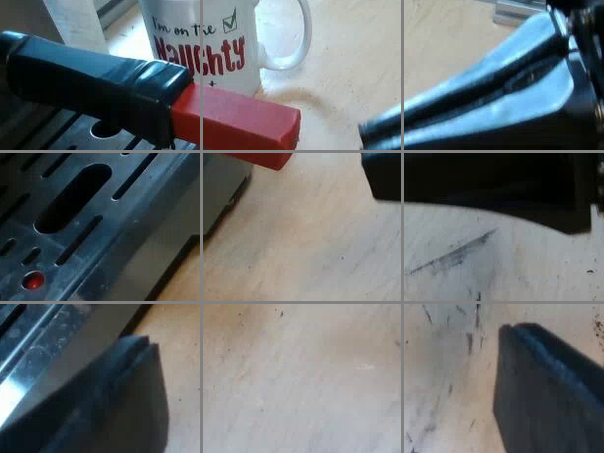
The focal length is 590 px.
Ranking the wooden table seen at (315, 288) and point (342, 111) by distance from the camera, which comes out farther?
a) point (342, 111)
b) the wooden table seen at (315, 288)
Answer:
a
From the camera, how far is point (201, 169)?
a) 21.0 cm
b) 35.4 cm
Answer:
b
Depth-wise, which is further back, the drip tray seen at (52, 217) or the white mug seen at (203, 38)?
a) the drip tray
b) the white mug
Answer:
b
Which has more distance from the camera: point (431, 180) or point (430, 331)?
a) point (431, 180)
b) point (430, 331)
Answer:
b
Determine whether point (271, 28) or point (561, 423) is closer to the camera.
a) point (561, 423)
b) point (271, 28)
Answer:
a
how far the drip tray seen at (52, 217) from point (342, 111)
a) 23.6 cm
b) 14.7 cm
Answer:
a
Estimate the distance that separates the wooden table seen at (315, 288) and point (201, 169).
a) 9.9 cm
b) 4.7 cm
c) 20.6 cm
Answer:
a
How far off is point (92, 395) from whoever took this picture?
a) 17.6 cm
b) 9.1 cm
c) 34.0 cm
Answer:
b
